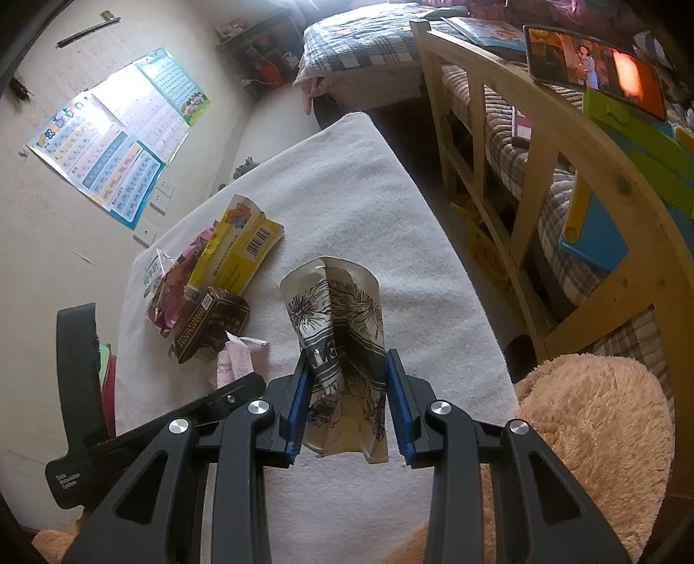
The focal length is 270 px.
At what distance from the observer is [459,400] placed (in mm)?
159

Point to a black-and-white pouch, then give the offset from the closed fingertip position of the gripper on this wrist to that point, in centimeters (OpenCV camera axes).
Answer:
[343, 347], offset (-0.3, -1.4, -2.1)

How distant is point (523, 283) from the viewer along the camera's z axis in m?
0.380

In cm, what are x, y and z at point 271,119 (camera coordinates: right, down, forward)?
(-53.6, -121.4, 152.5)

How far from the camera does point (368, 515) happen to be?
0.144 m

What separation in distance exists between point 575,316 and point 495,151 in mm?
253

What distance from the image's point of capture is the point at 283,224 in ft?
0.944

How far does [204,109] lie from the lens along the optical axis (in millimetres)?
1191

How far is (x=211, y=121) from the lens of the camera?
125.6 cm

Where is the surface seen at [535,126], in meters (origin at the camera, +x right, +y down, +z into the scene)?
(0.197, -0.175, 0.186)

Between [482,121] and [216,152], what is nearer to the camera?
[482,121]

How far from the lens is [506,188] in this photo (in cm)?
34.5

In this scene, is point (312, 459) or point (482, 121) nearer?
point (312, 459)

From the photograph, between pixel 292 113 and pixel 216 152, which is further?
pixel 292 113

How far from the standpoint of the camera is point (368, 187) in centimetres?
26.4

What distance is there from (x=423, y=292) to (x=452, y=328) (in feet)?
0.117

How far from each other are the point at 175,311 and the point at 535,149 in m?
0.436

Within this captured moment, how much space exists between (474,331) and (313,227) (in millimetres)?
182
